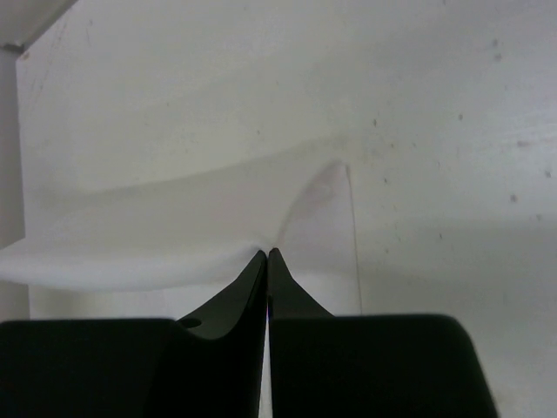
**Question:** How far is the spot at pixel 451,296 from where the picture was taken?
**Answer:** Roughly 0.205 m.

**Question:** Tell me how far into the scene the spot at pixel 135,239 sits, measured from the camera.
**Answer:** Roughly 0.406 m.

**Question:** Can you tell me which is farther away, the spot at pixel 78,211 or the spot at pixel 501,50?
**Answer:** The spot at pixel 78,211.

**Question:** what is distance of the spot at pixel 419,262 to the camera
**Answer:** Roughly 0.215 m.

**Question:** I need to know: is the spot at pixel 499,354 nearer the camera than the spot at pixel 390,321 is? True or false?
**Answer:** False.

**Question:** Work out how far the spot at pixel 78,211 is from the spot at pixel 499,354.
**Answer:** Roughly 0.523 m.

